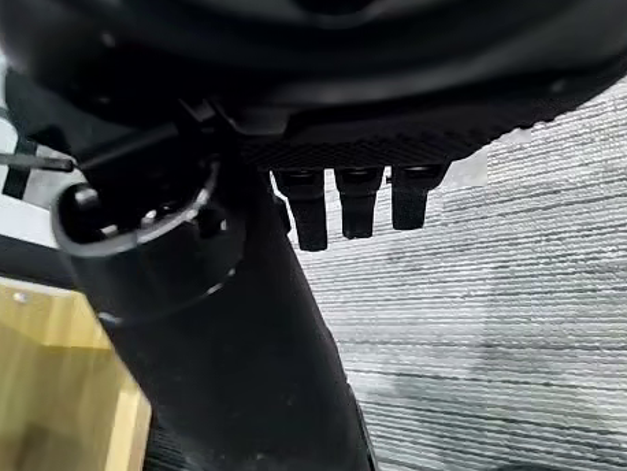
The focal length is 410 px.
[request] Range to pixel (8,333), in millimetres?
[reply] around 496 millimetres
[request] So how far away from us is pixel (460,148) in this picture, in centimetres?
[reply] around 6.9 centimetres
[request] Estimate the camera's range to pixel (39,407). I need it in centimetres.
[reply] around 48.2 centimetres
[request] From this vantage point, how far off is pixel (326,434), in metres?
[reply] around 0.079 metres
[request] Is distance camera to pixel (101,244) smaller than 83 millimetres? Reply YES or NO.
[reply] YES
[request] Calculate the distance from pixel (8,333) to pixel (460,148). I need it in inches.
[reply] around 23.5 inches
